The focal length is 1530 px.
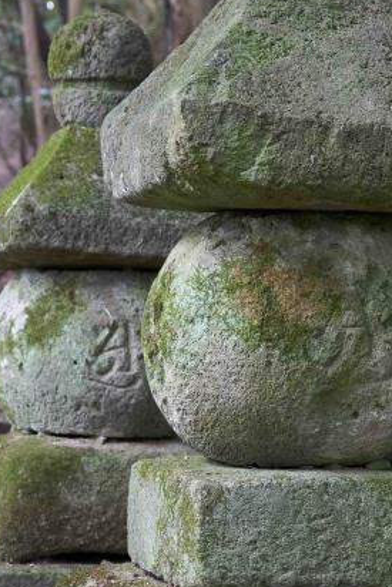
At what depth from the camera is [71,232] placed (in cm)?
509

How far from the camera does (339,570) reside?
3.67 metres

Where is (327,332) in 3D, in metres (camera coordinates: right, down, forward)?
(0.31, 0.09, 3.67)

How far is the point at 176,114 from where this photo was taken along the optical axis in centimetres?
351

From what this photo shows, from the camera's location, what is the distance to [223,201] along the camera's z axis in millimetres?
3708

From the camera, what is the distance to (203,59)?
11.8 ft

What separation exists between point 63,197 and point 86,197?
0.08 metres

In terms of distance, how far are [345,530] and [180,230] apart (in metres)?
1.73

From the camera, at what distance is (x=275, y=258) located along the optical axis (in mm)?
3737

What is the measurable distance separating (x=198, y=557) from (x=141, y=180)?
0.93 m

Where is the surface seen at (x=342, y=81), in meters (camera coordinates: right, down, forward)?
(0.35, -0.50, 3.59)

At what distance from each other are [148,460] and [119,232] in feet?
4.04

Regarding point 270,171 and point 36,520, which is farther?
point 36,520

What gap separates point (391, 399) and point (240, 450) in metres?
0.39

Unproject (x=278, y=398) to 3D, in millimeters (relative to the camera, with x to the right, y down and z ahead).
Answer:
(197, 250, 3661)

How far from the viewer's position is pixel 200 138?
11.4ft

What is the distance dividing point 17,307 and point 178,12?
6.90 meters

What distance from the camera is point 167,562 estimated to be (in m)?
3.79

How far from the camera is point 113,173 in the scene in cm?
410

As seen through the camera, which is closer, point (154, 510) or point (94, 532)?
point (154, 510)
